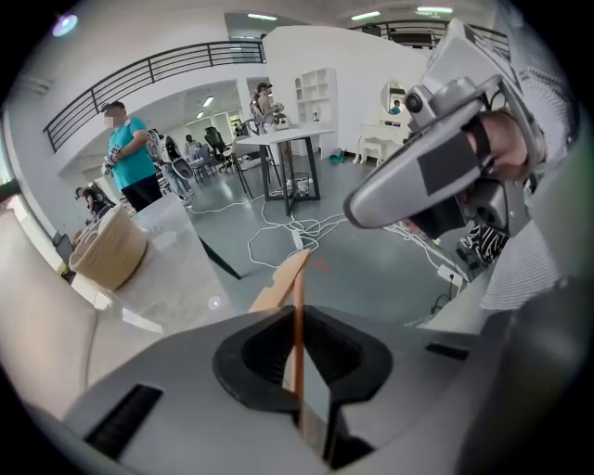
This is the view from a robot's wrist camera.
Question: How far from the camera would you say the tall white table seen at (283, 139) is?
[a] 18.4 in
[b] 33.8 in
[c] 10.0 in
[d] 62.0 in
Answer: [b]

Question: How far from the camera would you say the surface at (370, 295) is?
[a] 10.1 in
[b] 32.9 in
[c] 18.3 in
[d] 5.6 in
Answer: [b]

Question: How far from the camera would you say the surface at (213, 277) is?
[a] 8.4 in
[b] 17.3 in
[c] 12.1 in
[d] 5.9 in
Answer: [d]

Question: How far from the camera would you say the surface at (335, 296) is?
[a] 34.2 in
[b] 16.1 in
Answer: [a]

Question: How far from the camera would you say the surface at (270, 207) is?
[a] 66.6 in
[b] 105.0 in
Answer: [a]

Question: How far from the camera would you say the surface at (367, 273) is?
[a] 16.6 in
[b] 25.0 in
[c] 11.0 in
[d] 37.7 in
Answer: [d]

